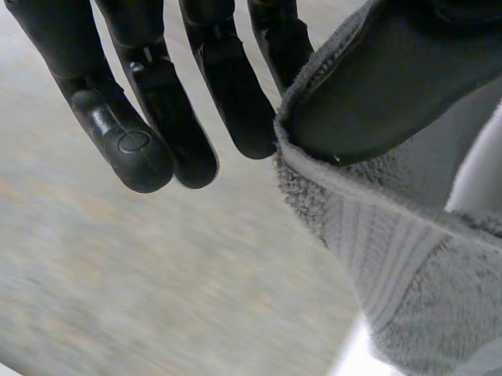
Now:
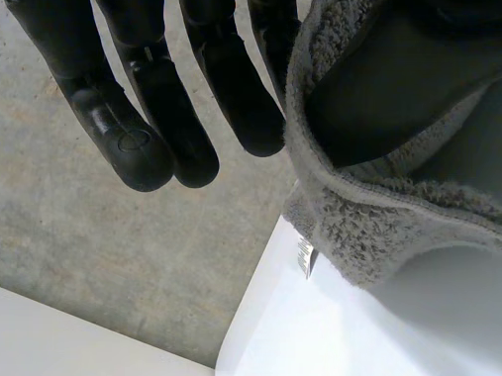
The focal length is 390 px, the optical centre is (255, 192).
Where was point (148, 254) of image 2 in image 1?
[207, 368]
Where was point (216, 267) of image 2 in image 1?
out of view
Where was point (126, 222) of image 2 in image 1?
[188, 330]
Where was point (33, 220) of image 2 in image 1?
[94, 320]
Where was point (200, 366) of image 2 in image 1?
out of view
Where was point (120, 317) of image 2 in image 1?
out of view
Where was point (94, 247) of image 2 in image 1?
[152, 356]
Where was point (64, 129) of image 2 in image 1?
[137, 229]
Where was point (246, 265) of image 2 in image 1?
out of view
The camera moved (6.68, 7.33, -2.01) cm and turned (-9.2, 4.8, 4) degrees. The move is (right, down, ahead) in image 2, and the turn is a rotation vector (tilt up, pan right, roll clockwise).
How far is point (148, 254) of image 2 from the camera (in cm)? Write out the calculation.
Match in image 1: (207, 368)
Lens distortion: small
Corrected for the turn = (207, 368) rotated by (9.2, -4.8, -4) degrees = (187, 303)
Parallax in y = 303 − 254 = 49 px
Pixels from centre = 303 − 192 = 111 px
Depth = (focal length × move down − pixels from centre × move ahead) ÷ parallax = (390 × 7.33 − 111 × (-2.01)) ÷ 49 = (2858.7 − (-223.11)) ÷ 49 = 3081.81 ÷ 49 = 62.9 cm
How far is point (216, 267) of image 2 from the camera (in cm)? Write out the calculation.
Match in image 1: out of view, so can't triangulate
Estimated depth ≈ 64.3 cm
